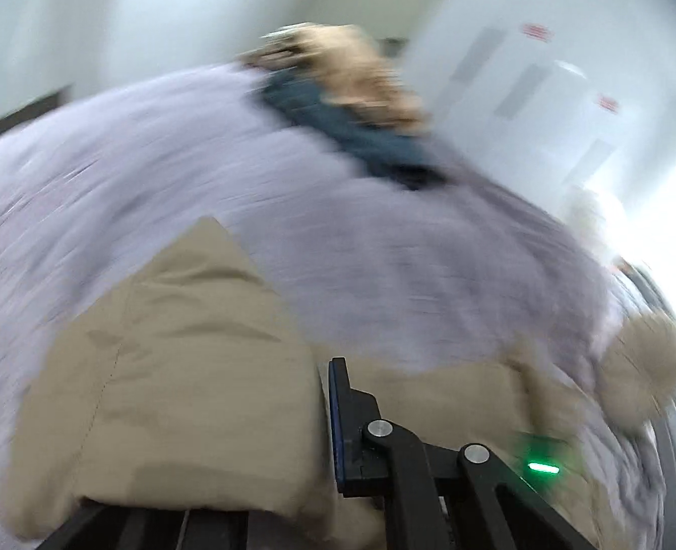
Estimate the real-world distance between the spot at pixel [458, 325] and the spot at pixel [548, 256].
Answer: 50.8cm
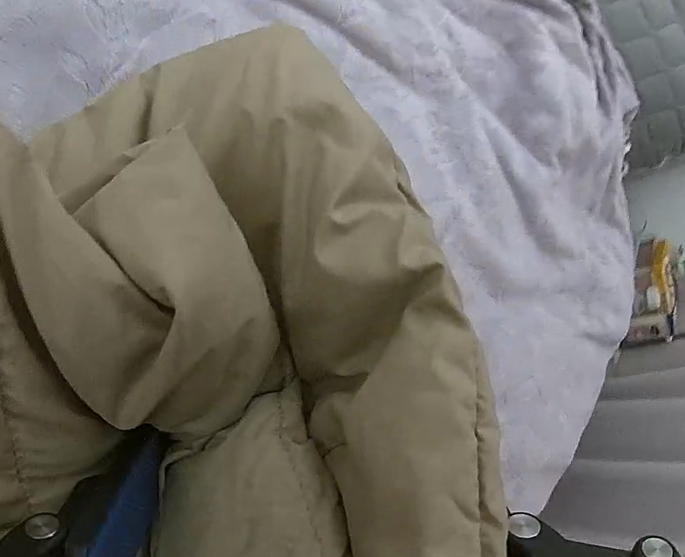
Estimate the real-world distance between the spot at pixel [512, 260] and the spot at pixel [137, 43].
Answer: 33.1cm
